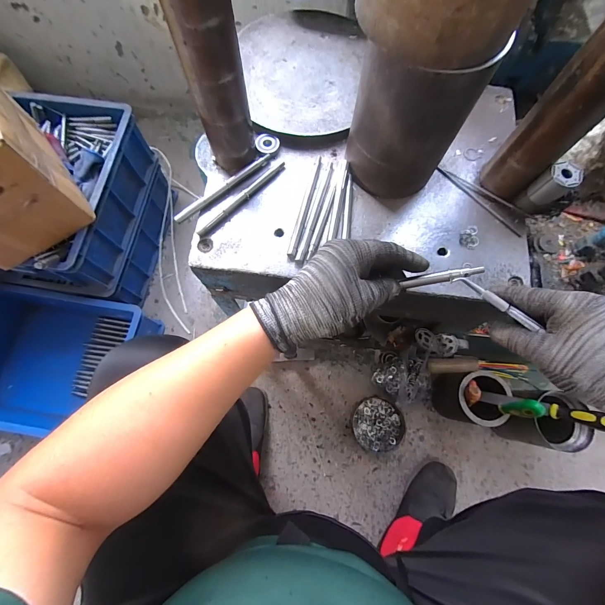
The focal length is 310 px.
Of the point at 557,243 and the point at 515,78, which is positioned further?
the point at 515,78

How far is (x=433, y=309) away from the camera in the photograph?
0.70 meters

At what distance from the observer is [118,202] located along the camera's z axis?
69.0 cm

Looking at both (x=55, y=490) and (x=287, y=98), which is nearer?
(x=55, y=490)

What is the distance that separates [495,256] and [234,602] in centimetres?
48.2

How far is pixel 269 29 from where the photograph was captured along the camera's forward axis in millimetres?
510

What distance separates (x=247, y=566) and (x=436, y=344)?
18.25 inches

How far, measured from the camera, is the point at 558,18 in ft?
1.91

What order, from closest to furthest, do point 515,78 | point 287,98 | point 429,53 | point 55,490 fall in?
point 55,490, point 429,53, point 287,98, point 515,78

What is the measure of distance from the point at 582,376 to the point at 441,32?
297 mm

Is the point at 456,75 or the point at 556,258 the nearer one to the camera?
the point at 456,75

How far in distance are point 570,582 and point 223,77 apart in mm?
613

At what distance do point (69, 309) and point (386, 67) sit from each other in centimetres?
82.8

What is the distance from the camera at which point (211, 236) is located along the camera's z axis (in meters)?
0.43

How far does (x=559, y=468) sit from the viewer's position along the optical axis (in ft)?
2.42

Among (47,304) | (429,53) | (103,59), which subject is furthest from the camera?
(103,59)

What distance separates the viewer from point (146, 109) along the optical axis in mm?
1065

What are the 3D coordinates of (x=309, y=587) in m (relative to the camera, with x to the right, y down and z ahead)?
(0.007, 0.258, 0.280)

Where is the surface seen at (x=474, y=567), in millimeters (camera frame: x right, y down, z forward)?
(195, 300, 351)

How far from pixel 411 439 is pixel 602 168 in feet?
2.16

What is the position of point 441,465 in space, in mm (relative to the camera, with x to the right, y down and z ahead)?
(322, 377, 714)

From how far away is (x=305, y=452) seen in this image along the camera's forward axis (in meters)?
0.75

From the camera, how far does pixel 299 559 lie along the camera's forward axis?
308 millimetres
